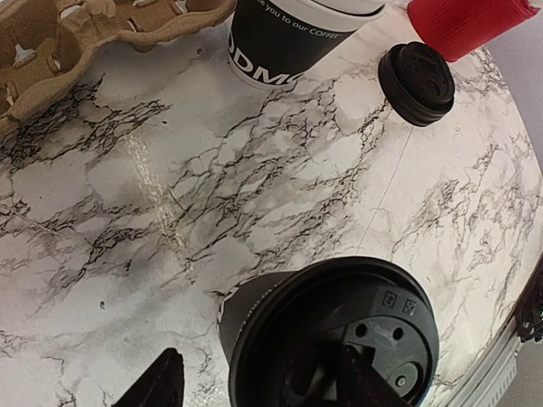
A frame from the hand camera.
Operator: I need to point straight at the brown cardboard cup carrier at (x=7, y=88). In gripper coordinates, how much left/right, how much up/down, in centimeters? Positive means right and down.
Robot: (-18.7, -9.4)
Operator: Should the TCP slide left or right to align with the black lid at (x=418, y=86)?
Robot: right
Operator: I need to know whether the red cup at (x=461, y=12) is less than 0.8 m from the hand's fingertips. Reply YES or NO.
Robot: YES.
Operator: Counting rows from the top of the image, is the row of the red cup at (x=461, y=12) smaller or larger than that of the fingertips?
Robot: Smaller.
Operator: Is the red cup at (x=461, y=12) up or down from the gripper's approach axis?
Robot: up
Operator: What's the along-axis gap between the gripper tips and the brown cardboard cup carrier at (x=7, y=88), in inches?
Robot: 4.9
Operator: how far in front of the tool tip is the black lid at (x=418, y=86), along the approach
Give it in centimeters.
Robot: 21.1
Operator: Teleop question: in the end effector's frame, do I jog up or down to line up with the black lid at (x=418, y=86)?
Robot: up
